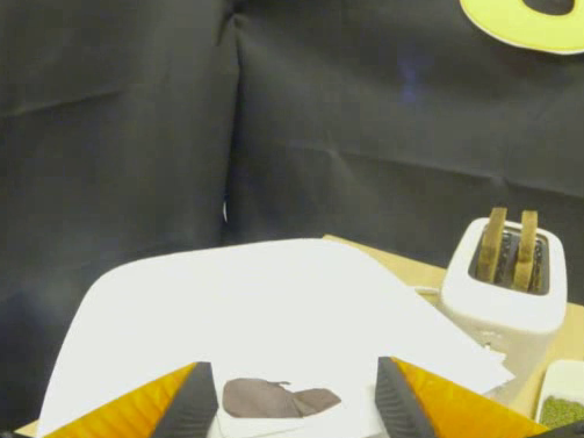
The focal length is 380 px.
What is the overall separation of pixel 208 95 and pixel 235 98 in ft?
0.338

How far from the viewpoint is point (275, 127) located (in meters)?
0.776

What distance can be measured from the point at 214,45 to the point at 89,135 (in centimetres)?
31.6

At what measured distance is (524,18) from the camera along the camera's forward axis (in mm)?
416

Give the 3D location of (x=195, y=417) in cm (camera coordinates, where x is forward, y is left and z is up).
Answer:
(11.3, 3.4, -8.2)

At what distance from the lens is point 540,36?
16.22 inches

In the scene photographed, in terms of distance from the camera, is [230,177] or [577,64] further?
[230,177]

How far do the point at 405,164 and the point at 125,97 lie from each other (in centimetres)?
53.0

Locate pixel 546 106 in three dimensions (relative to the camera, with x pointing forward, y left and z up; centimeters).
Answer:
(46.9, -41.0, 20.3)

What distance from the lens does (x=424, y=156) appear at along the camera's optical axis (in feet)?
2.056

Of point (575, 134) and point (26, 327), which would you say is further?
point (26, 327)

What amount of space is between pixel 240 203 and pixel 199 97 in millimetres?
334

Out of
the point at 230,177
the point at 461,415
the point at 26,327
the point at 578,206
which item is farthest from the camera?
the point at 230,177

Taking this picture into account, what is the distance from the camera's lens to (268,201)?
0.865m

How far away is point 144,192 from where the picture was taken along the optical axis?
2.211 feet

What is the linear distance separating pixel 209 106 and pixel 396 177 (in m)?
0.401

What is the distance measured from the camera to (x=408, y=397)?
10.9cm

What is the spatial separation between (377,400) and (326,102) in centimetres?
65.4

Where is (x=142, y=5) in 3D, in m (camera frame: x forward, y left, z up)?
(0.530, 0.273, 0.440)

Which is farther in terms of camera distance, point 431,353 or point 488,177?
point 488,177

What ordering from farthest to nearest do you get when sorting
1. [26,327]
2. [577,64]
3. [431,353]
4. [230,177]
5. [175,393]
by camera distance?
[230,177] > [26,327] > [577,64] > [431,353] > [175,393]

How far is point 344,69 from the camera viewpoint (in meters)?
0.645

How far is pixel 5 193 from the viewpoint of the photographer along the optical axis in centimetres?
48.8
